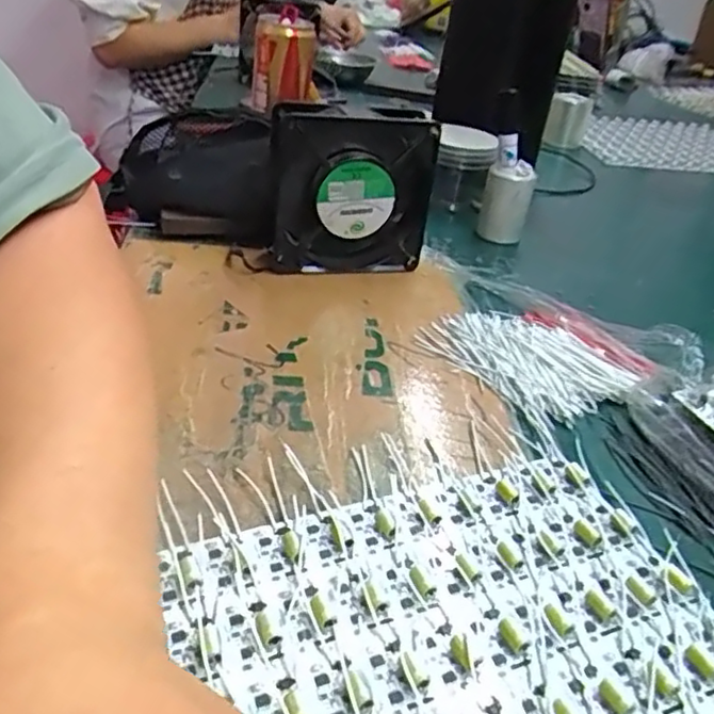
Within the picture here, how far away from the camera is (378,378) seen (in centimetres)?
42.2

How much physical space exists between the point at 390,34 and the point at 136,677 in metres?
1.70

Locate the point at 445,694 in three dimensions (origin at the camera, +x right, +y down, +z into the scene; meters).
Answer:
(0.033, 0.126, 0.253)

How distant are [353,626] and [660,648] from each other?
0.13m

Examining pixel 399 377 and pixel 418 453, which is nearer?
pixel 418 453

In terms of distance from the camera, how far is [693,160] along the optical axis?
91.6 cm

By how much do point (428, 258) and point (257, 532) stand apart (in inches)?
13.04

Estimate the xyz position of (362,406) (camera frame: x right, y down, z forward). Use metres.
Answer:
(0.003, 0.029, 0.397)

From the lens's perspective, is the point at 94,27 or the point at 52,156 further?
the point at 94,27

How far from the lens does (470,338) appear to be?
46.0 centimetres

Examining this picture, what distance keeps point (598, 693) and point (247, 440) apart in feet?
0.66

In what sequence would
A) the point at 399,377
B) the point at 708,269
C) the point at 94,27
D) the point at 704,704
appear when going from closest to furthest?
the point at 704,704 → the point at 399,377 → the point at 708,269 → the point at 94,27

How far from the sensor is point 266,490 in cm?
33.3

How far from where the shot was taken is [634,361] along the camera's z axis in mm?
447

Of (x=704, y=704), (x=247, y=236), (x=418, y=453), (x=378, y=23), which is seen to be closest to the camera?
(x=704, y=704)

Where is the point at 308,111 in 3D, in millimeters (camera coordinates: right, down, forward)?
(-34, -171, 473)

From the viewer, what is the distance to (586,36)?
1481 millimetres

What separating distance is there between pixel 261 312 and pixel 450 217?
281 mm

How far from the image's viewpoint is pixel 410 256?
1.798ft

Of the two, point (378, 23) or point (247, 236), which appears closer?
point (247, 236)

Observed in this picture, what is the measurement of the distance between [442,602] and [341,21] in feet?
4.37

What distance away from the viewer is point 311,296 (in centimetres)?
51.0

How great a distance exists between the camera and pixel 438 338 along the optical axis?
469 millimetres
